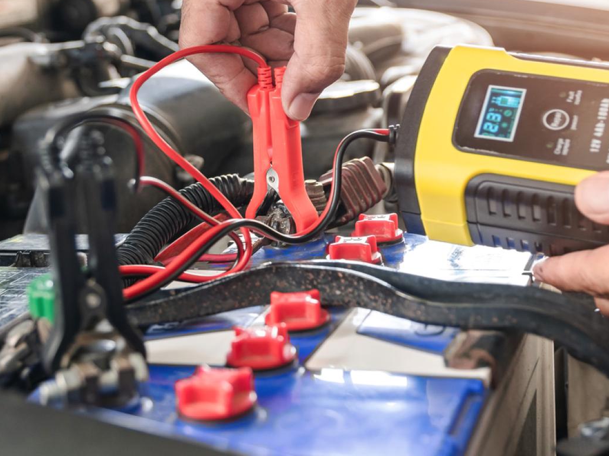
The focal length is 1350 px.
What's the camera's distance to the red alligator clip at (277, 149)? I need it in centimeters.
I'd estimate 71.9 cm.

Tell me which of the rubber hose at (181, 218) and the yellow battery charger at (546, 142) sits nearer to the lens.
The yellow battery charger is closer to the camera.

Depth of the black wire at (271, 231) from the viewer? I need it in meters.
The camera is 0.680 m from the black wire at (271, 231).

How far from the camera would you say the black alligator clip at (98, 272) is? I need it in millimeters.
That's 529 mm.

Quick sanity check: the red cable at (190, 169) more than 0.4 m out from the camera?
Yes.

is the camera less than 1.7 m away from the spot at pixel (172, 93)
Yes.

